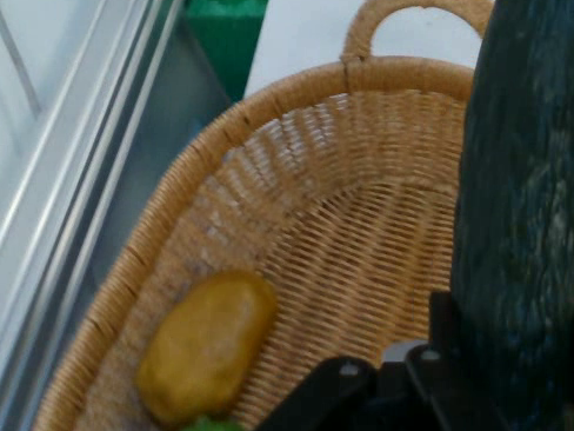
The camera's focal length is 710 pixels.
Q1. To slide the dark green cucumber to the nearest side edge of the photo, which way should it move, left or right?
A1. Right.

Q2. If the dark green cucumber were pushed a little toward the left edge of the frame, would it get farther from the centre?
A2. No.

